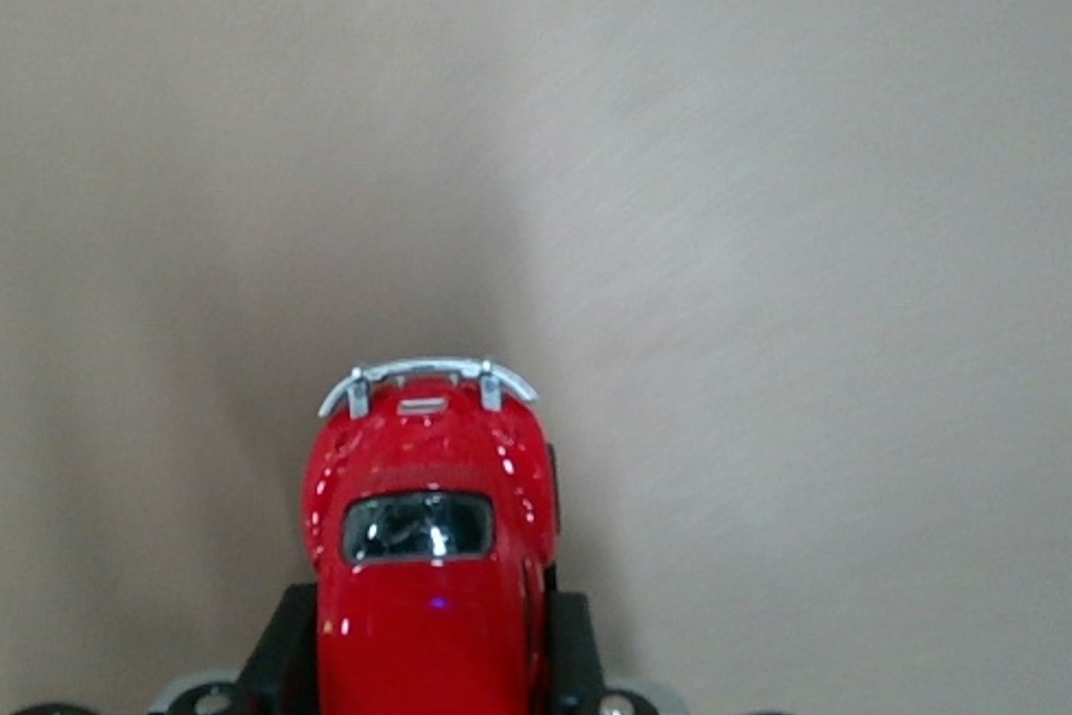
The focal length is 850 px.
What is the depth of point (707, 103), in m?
0.178
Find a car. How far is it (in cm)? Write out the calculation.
Position in the image: (432, 510)
Opposite edges: (318, 606), (545, 606)
Size in the image = 545 - 318 = 227 px
Real size ≈ 3.8 cm
Depth = focal length × real size / size in the image = 850 × 3.8 / 227 = 14.2 cm
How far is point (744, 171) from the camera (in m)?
0.179
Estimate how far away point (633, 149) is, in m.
0.179
